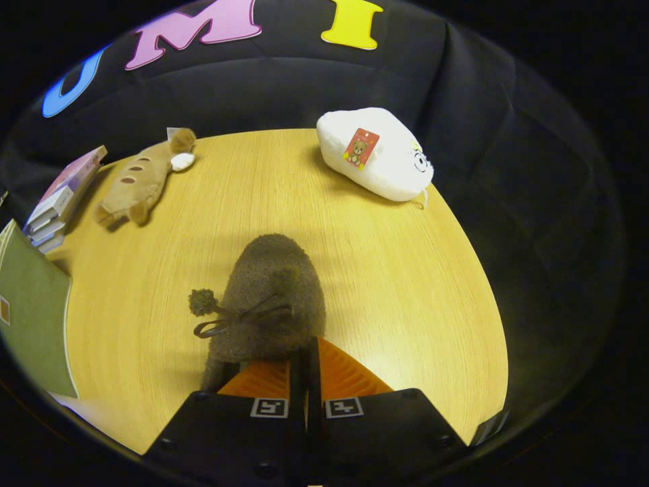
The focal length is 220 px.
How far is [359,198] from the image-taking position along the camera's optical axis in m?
0.336

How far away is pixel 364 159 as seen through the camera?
232 millimetres

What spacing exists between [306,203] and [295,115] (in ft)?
1.273

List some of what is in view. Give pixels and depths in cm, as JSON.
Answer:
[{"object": "wooden table", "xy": [396, 284], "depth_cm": 24.8}]

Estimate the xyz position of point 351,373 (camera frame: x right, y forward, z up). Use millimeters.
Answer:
(15, 93, -74)

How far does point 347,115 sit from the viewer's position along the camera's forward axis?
0.289 meters

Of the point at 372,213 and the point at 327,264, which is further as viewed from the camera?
the point at 372,213

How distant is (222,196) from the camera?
313 millimetres

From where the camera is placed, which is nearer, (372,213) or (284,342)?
(284,342)

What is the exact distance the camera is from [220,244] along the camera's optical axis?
0.258 metres

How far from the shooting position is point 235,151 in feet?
1.311

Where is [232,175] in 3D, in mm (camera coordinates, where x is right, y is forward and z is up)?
(-157, 348, 138)

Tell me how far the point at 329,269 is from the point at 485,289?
0.232 m

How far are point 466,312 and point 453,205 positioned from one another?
1.749 ft

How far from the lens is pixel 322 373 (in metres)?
0.094

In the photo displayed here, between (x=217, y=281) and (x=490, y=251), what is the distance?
0.694 metres

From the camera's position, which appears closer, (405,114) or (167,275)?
(167,275)

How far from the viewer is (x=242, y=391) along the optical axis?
0.238 feet
